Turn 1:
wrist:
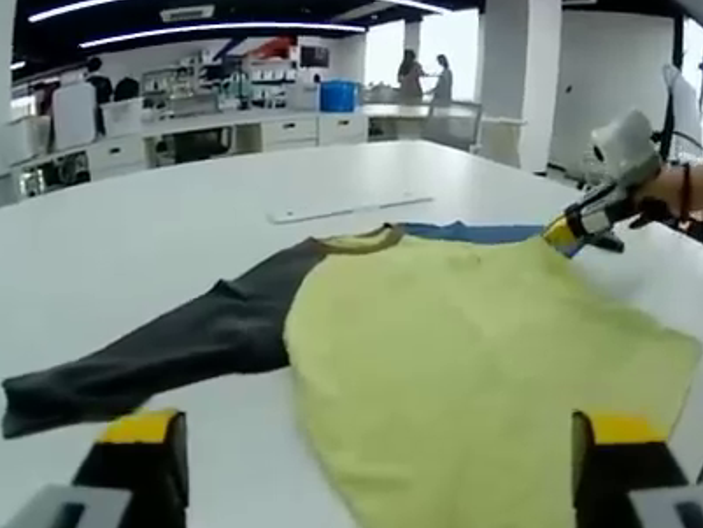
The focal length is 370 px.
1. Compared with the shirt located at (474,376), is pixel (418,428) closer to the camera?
yes
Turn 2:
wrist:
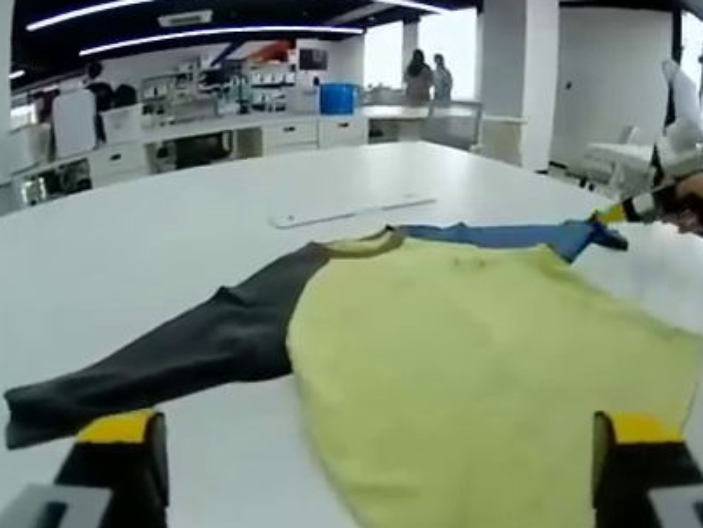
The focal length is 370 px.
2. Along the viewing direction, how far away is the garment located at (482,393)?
~24.8 centimeters
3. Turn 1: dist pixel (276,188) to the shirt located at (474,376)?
~57.0 centimeters
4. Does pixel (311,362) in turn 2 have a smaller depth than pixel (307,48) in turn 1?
yes
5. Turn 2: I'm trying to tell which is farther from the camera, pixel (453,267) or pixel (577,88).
pixel (577,88)
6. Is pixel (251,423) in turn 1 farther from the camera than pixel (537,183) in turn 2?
no
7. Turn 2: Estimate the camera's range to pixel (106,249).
~49.3 centimeters
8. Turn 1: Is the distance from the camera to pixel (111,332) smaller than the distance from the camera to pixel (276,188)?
yes
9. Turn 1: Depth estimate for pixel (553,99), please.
~409.3 centimeters
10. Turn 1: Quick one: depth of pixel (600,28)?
~358.0 centimeters
